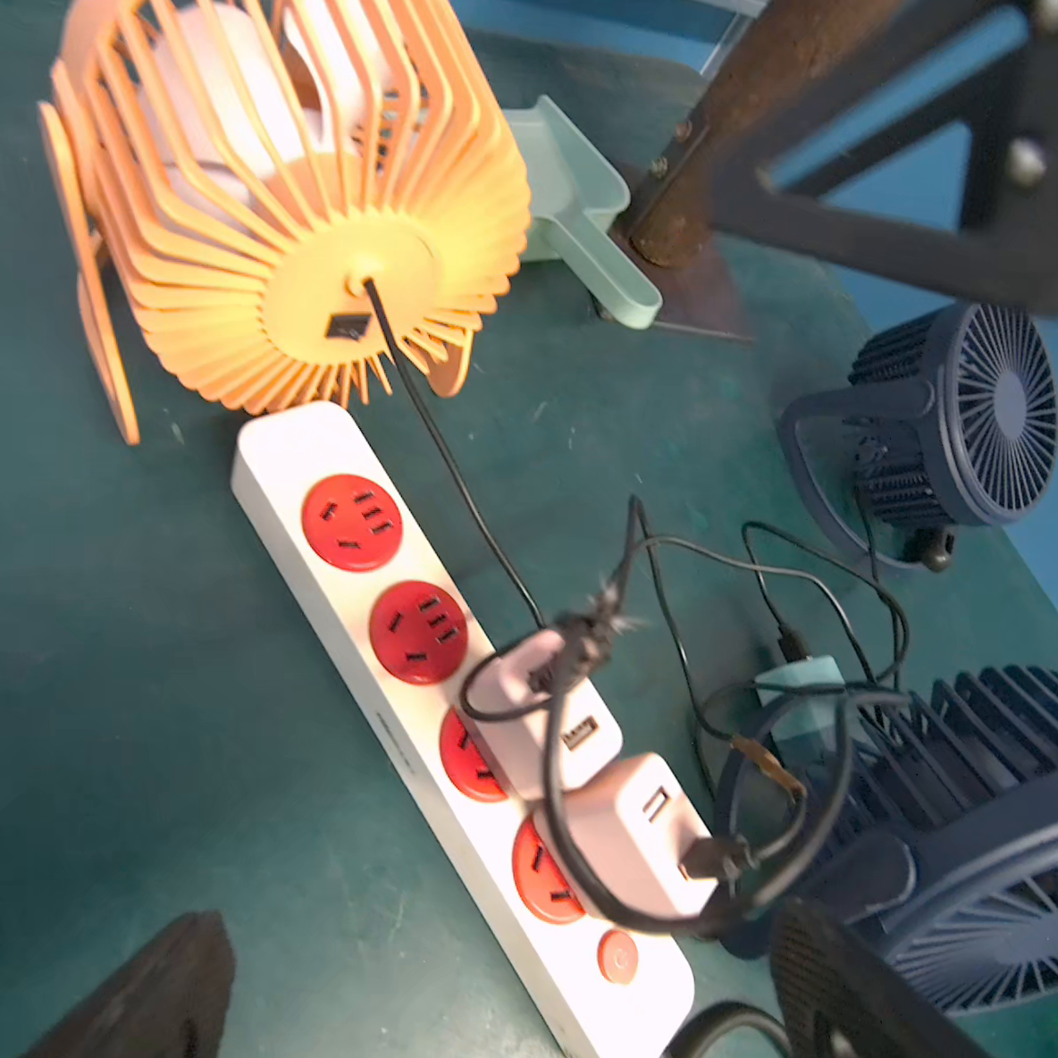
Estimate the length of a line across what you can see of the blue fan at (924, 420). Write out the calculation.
Physical size ~ 12.2 cm
Edges: (870, 340), (995, 525)
Apparent size = sqrt((995 - 870)**2 + (525 - 340)**2) = 223 px
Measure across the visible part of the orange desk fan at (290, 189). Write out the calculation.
Physical size ~ 12.9 cm
Edges: (67, 224), (519, 155)
Apparent size = sqrt((519 - 67)**2 + (224 - 155)**2) = 457 px
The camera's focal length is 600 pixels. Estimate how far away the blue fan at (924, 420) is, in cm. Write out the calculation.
Distance = focal length * physical size / apparent size = 600 * 12.2 / 223 = 32.8 cm
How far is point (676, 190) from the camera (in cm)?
35.1
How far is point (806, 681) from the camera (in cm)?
29.8
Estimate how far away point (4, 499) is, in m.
0.189
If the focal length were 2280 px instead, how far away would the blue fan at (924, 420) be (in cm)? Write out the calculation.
Distance = focal length * physical size / apparent size = 2280 * 12.2 / 223 = 124.7 cm
